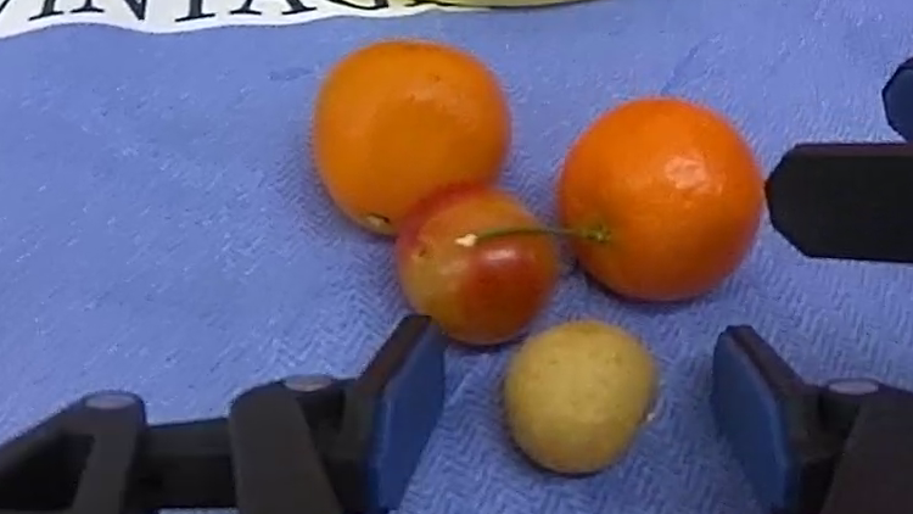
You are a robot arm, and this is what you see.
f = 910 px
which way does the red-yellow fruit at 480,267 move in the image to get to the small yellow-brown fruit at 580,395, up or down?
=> down
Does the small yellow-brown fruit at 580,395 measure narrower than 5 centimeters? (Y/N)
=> Y
